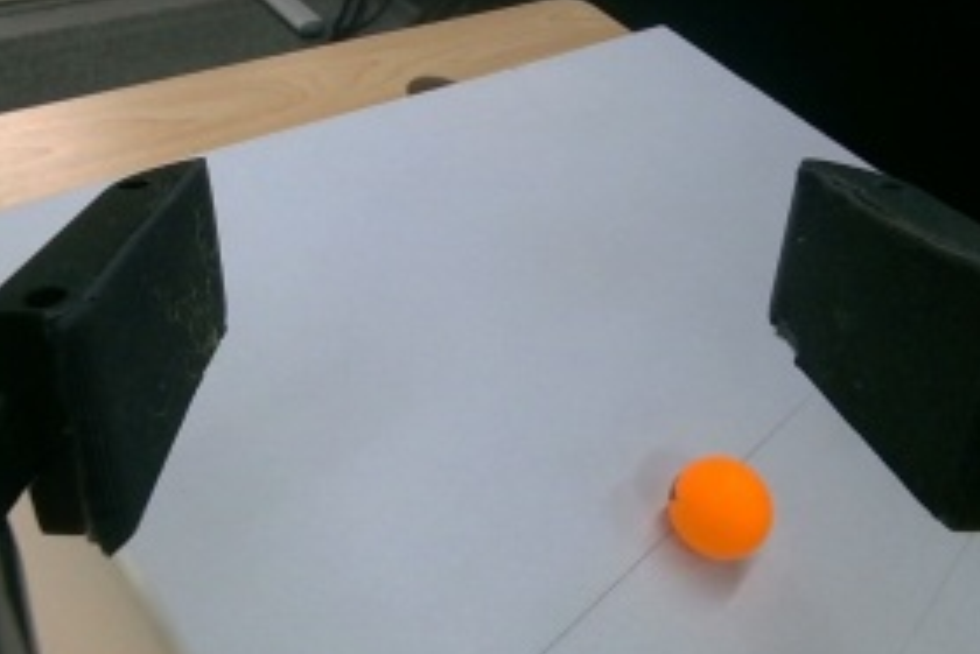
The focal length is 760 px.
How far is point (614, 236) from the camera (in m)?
0.46
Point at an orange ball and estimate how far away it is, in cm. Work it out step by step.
Location: (722, 494)
Edges: (670, 507), (771, 507)
Size in the image = 771 - 670 = 101 px
Physical size ≈ 3.9 cm
Distance = focal length · physical size / size in the image = 760 · 3.9 / 101 = 29.3 cm
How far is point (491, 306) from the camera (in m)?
0.39
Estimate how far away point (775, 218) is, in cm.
50.8
